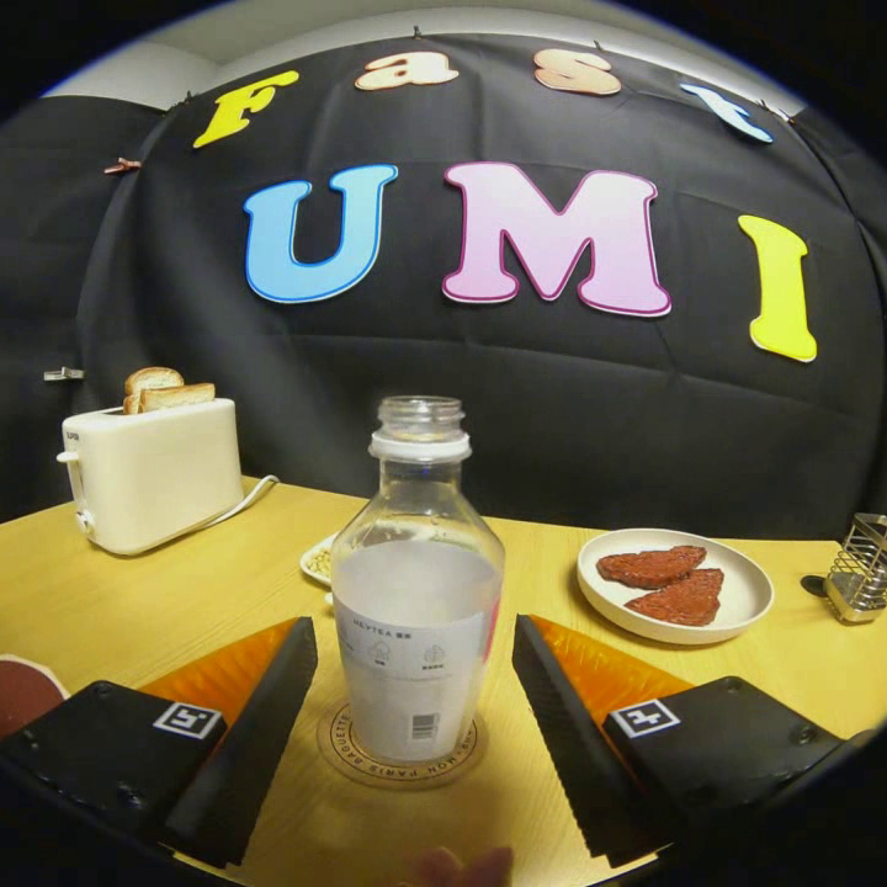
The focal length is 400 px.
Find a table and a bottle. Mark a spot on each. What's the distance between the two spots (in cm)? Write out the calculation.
Table: pixel (117, 604), depth ≈ 24.7 cm
Bottle: pixel (419, 579), depth ≈ 10.7 cm
Difference across the image ≈ 27.8 cm
Depth difference = 24.7 - 10.7 = 14.0 cm
Distance = √(difference across the image² + depth difference²) = √(27.8² + 14.0²) = 31.1 cm
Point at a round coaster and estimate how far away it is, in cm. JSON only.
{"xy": [351, 754], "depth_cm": 13.2}
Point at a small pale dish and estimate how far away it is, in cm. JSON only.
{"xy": [317, 561], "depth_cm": 33.1}
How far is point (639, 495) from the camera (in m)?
0.54
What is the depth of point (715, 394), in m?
0.47
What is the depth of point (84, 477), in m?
0.31
